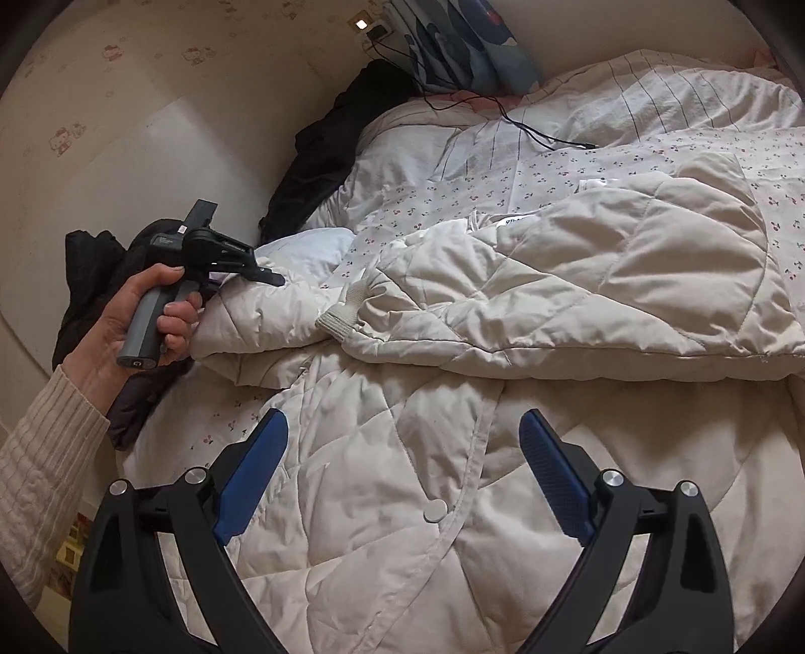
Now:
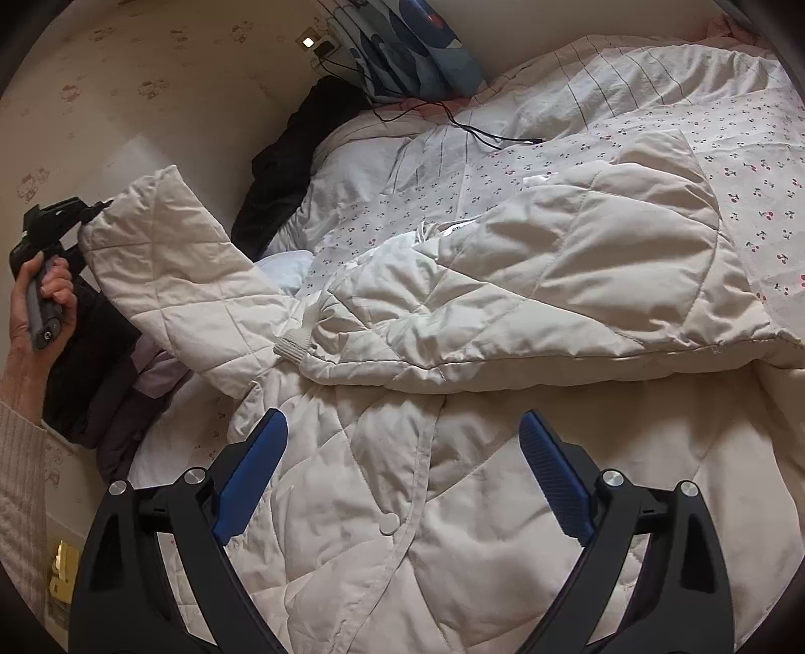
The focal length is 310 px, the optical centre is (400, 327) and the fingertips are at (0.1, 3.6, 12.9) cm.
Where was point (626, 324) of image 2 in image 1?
[689, 326]
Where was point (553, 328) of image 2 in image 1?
[623, 322]
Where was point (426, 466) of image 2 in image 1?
[481, 451]
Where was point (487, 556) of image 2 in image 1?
[544, 547]
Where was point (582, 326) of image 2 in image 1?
[650, 323]
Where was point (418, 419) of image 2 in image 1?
[477, 402]
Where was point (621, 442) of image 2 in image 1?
[675, 439]
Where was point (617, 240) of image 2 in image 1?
[681, 247]
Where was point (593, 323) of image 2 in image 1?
[660, 322]
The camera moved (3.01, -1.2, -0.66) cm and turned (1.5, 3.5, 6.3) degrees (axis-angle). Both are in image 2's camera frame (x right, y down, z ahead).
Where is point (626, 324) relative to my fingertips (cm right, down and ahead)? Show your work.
In image 1: (689, 326)
Lens distortion: too large to triangulate
Estimated depth ~ 12.1 cm
Right of the camera ~ 11.0 cm
Down from the camera ~ -0.1 cm
Offset = (right, down, depth) - fingertips = (11.0, -0.1, 12.1) - (0.1, 3.6, 12.9) = (10.9, -3.7, -0.8) cm
Between the fingers? no
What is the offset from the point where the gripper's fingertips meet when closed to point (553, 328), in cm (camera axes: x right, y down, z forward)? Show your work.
In image 1: (623, 322)
Lens distortion: too large to triangulate
Estimated depth ~ 14.7 cm
Right of the camera ~ 7.9 cm
Down from the camera ~ 0.1 cm
Offset = (right, down, depth) - fingertips = (7.9, 0.1, 14.7) - (0.1, 3.6, 12.9) = (7.8, -3.5, 1.8) cm
Between the fingers? no
